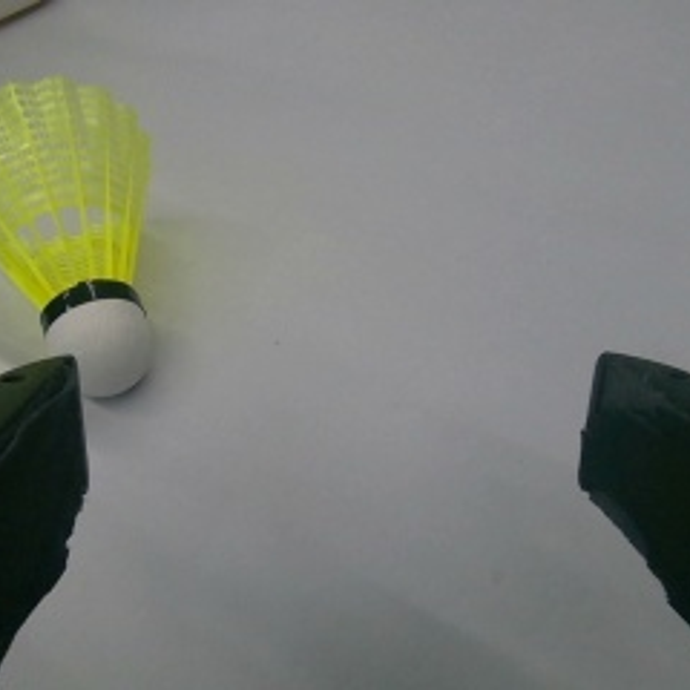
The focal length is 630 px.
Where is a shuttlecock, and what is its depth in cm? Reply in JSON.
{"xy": [41, 162], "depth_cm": 16.4}
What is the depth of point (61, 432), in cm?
8.5
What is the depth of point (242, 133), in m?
0.261
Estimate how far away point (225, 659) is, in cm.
12.3
